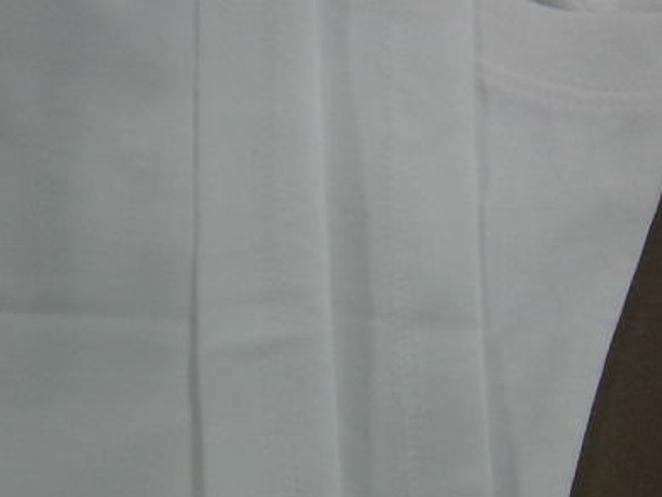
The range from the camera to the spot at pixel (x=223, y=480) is 18.6 centimetres.
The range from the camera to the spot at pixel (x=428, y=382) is 19.9 centimetres.
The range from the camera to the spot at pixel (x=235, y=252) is 19.9 centimetres.
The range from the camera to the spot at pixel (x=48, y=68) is 20.2 centimetres.
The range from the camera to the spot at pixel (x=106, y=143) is 20.0 centimetres.
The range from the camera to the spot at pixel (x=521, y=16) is 21.8 centimetres.
